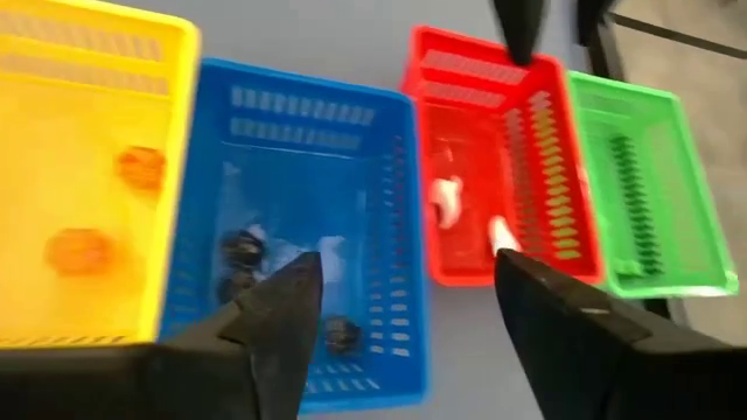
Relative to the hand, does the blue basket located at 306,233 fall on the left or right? Left.
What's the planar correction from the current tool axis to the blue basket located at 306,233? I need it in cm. 4.8 cm left, 3.5 cm down.
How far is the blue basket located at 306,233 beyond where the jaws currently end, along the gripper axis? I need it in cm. 10.6 cm.
